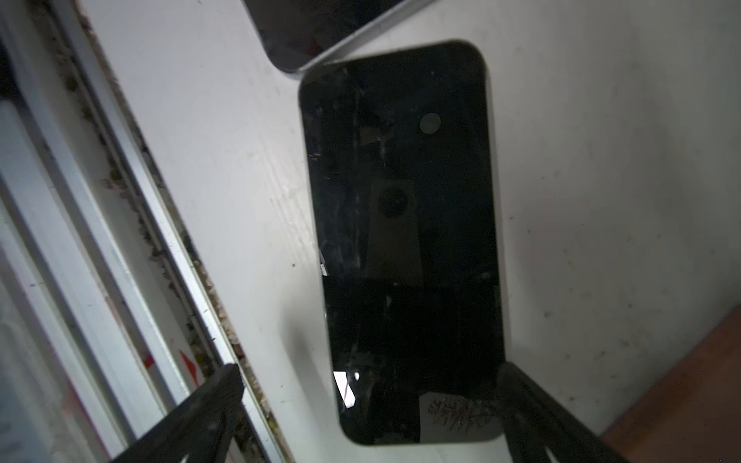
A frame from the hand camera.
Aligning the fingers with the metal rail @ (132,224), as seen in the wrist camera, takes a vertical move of 3.2 cm up.
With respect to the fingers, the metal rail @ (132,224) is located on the left.
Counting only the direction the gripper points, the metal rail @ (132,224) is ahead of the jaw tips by 5.3 cm.
